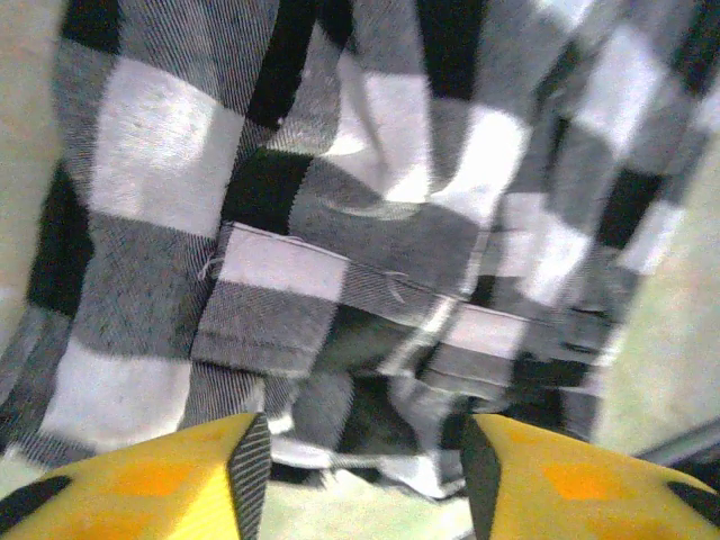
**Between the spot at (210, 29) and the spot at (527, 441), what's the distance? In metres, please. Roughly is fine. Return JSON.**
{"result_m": 0.12}

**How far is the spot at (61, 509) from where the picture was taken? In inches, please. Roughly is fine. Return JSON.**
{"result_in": 2}

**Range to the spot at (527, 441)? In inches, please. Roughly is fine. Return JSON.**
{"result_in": 3}

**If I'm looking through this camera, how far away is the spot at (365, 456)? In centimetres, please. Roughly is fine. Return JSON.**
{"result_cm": 19}

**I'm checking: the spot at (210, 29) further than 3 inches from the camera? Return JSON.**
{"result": true}

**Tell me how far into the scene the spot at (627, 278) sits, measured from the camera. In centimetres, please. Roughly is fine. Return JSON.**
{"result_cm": 23}

